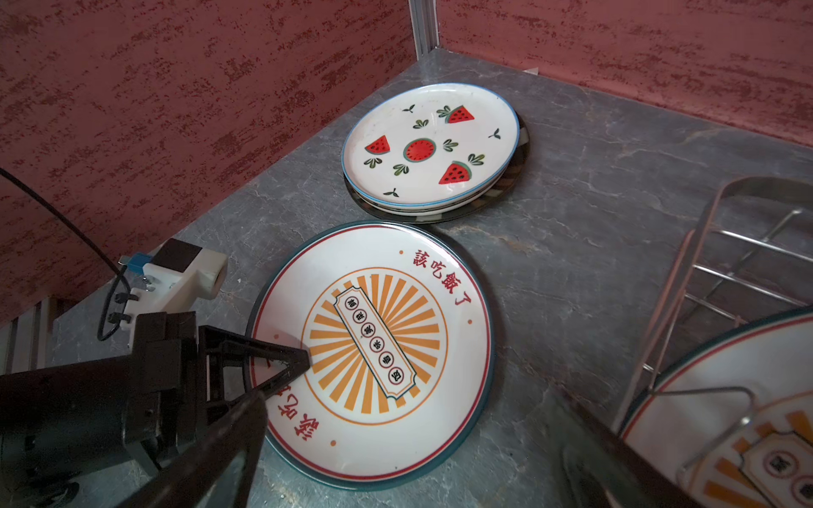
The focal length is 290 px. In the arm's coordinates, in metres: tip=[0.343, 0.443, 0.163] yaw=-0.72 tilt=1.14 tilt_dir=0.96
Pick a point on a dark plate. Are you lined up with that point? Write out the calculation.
Dark plate: at (485, 200)
Going straight down, the gripper lands at: (441, 447)
Offset right in the image ≈ 0.064 m
Offset up in the image ≈ 0.196 m
Image right, in the arm's axes = (cos(yaw), sin(yaw)) = (cos(-0.72), sin(-0.72)) = (0.752, -0.659)
Image up, in the arm's axes = (-sin(yaw), cos(yaw)) = (0.659, 0.752)
Move = offset right · image right + offset up · image up = 0.064 · (0.752, -0.659) + 0.196 · (0.659, 0.752) = (0.177, 0.105) m
Goal = tip + move = (0.343, 0.443) + (0.177, 0.105) = (0.520, 0.548) m
Distance to move = √(0.177² + 0.105²) = 0.206 m
Lined up (within 0.02 m)? 0.206 ≥ 0.02, so no
